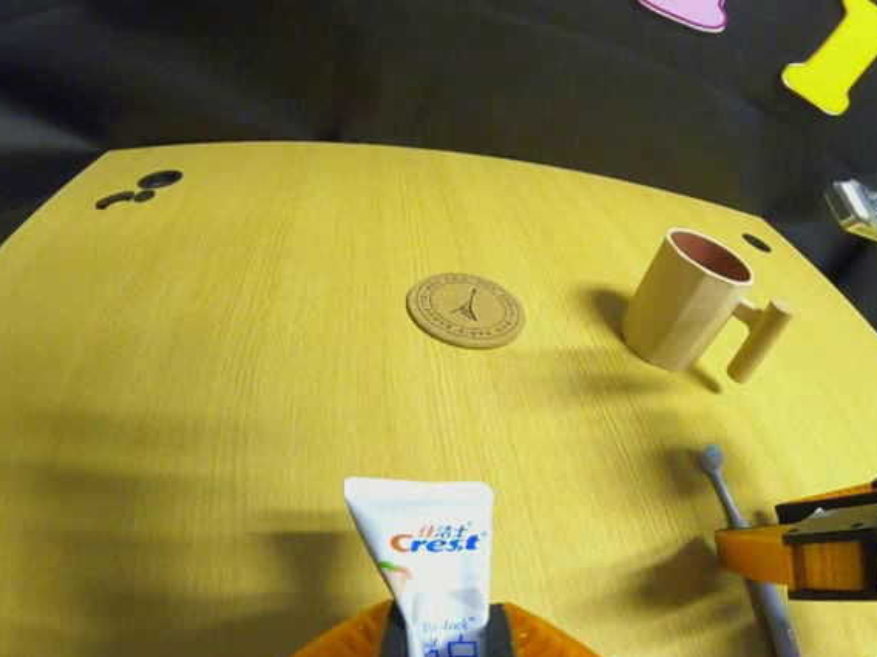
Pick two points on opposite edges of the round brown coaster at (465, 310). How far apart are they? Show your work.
Physical size ≈ 9.3 cm
Opposite edges: (408, 294), (521, 326)
Apparent size = √((521 - 408)² + (326 - 294)²) = 117 px
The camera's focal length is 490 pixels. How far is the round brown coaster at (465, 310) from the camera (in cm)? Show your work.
Depth = focal length · physical size / apparent size = 490 · 9.3 / 117 = 38.9 cm
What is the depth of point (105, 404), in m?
0.250
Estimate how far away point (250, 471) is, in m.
0.247
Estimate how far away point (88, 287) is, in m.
0.312
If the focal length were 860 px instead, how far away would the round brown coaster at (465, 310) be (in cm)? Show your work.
Depth = focal length · physical size / apparent size = 860 · 9.3 / 117 = 68.4 cm
